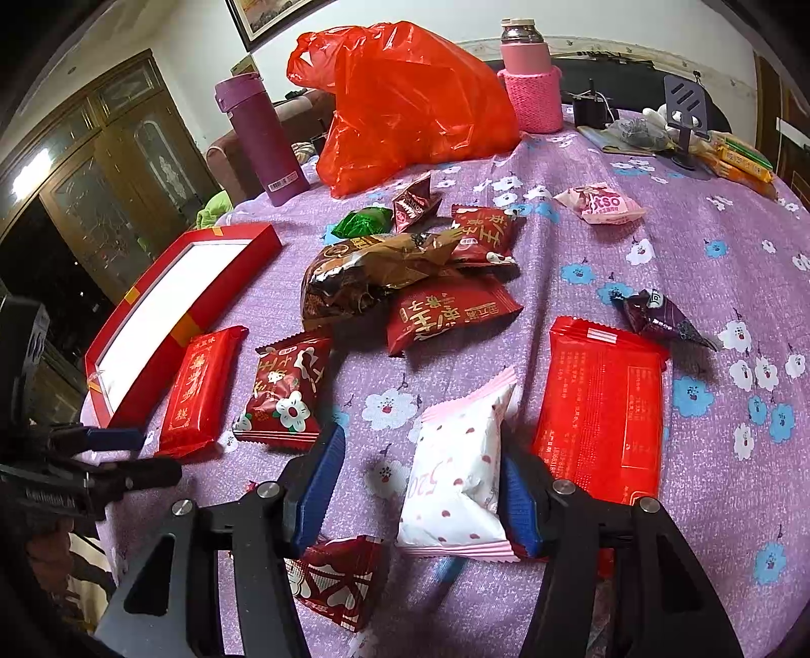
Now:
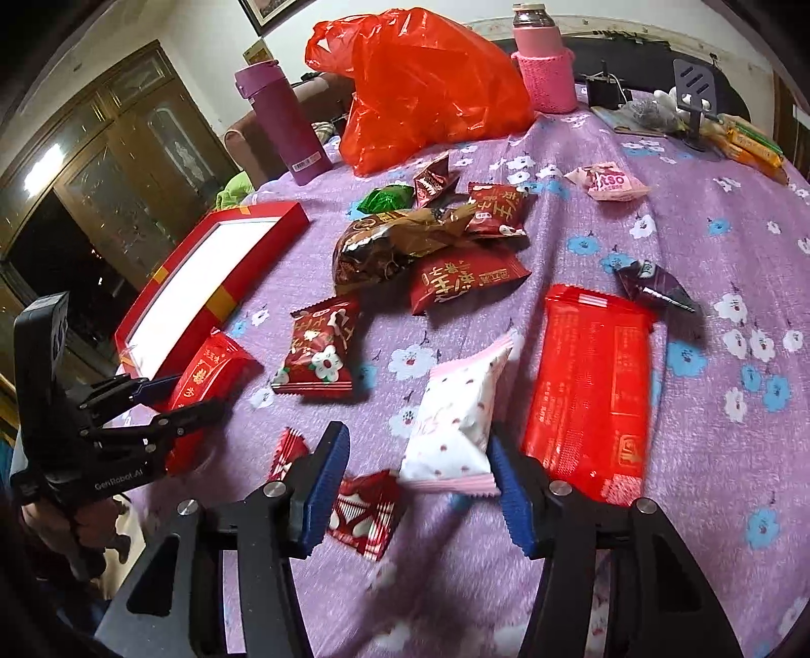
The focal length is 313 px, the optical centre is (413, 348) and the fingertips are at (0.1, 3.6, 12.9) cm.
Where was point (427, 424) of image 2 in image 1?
[424, 482]
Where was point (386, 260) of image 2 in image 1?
[360, 292]
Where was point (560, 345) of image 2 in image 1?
[566, 388]
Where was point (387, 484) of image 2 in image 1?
[363, 552]
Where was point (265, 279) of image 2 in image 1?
[232, 307]
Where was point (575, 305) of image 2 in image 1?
[583, 340]
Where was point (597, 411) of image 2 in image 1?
[605, 464]
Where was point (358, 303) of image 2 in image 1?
[330, 340]
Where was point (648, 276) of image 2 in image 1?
[657, 306]
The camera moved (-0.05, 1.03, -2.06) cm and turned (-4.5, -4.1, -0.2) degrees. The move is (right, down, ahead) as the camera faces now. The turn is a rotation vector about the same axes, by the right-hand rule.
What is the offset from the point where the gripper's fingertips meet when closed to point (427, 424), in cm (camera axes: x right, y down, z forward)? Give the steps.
Match in image 1: (424, 482)
Lens distortion: too large to triangulate
Estimated depth ≈ 11.9 cm
Right of the camera = (x − centre x) × depth / focal length = (427 − 413) × 11.9 / 313 = 0.5 cm
Down from the camera = (y − centre y) × depth / focal length = (424 − 348) × 11.9 / 313 = 2.9 cm
Offset = (right, down, depth) − fingertips = (0.5, 2.9, 11.9) − (0.1, 3.6, 12.9) = (0.4, -0.7, -1.0) cm
Would closing now pinch that exact spot? yes
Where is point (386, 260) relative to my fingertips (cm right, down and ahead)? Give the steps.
Match in image 1: (360, 292)
Lens distortion: small
Corrected for the turn = (360, 292) rotated by (4.5, 4.1, 0.2) degrees = (382, 267)
Shift in y = 267 − 260 = 7 px, too small to triangulate
Estimated depth ≈ 17.6 cm
Right of the camera ≈ -1.6 cm
Down from the camera ≈ -5.1 cm
Offset = (right, down, depth) − fingertips = (-1.6, -5.1, 17.6) − (0.1, 3.6, 12.9) = (-1.7, -8.7, 4.7) cm
Would closing now pinch that exact spot? no
